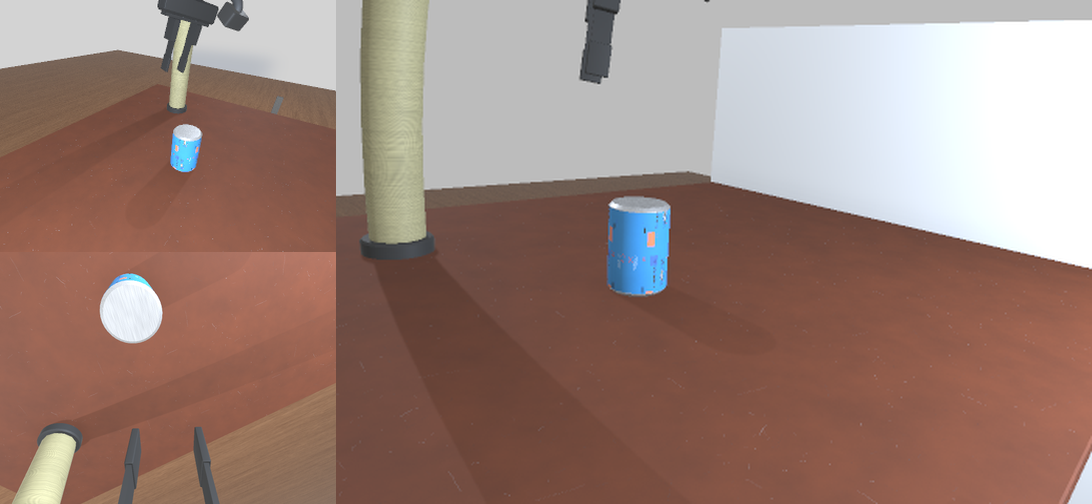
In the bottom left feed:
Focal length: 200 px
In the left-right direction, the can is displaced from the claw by 40 millimeters to the left.
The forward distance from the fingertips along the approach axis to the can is 124 millimeters.
